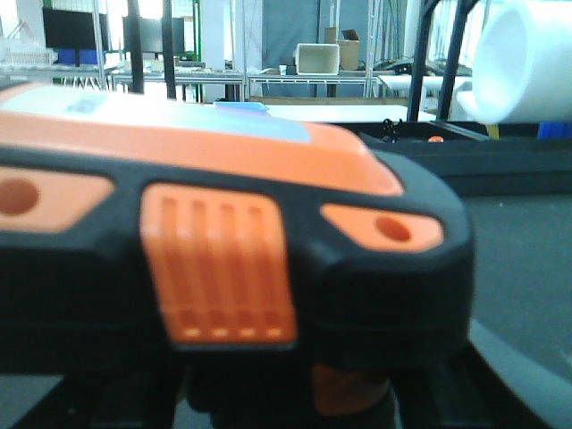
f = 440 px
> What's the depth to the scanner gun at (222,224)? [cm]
5.8 cm
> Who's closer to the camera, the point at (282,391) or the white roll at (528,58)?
The point at (282,391)
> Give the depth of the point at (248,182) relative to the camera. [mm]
65 mm
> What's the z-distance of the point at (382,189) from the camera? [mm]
72 mm
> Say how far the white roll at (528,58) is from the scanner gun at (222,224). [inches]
51.8 in
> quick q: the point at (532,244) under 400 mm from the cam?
No
